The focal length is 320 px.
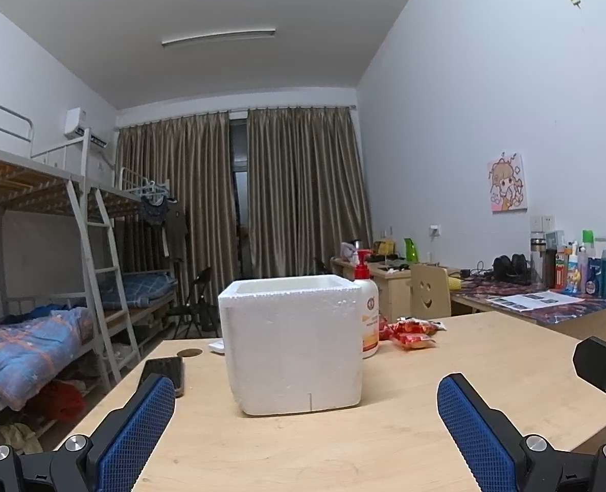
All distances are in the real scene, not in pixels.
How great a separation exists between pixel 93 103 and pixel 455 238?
4.282 meters

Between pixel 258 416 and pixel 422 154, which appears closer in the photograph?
pixel 258 416

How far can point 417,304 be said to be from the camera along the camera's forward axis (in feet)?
4.526

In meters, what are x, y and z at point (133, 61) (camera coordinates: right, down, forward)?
(-1.891, -2.154, 2.737)

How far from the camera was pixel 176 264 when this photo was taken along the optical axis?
368.8 cm

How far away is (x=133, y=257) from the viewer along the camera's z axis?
12.267 feet

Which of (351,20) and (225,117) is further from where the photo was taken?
(225,117)

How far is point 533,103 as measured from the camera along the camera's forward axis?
3.684 feet

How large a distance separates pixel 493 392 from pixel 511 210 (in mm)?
1428

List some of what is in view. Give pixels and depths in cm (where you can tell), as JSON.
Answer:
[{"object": "light wooden table", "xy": [354, 449], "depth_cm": 27.8}, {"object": "chair", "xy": [430, 291], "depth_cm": 123.7}, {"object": "white foam box", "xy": [292, 345], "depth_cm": 36.2}, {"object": "bunk bed", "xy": [0, 256]}]

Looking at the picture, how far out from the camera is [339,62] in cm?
340.2

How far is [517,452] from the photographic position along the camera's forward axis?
5.2 cm

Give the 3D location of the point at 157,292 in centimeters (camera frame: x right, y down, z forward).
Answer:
(-156.9, 46.9, 311.5)

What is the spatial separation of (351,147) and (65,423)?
13.623ft

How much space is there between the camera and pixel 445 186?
83.37 inches

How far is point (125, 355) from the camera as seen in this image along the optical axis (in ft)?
6.444

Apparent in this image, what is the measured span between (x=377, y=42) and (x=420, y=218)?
2094mm
